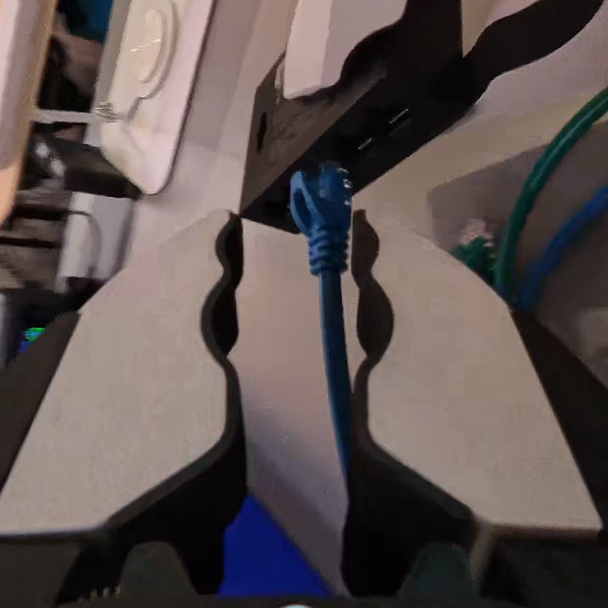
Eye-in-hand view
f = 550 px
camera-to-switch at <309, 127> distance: 0.14 m
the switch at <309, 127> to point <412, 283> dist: 0.06 m
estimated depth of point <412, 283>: 0.10 m
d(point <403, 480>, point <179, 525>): 0.03 m
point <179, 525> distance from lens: 0.07 m
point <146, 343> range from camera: 0.09 m
